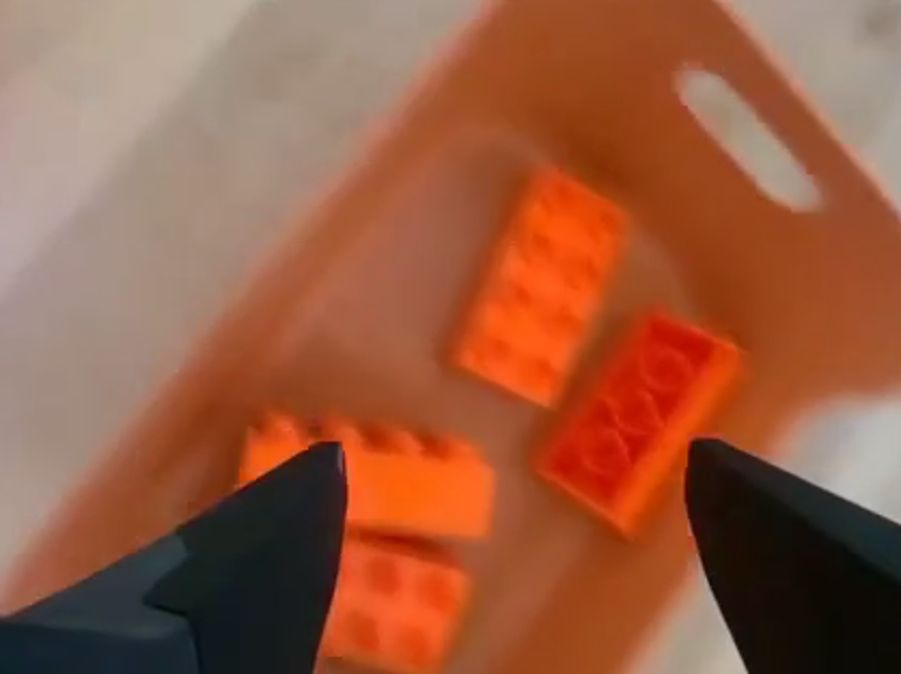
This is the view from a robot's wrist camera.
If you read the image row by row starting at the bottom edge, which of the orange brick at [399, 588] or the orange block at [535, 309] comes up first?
The orange brick.
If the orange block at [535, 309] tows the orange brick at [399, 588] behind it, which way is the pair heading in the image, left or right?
Right.
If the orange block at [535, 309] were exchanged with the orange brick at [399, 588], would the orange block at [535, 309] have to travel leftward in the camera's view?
Yes.
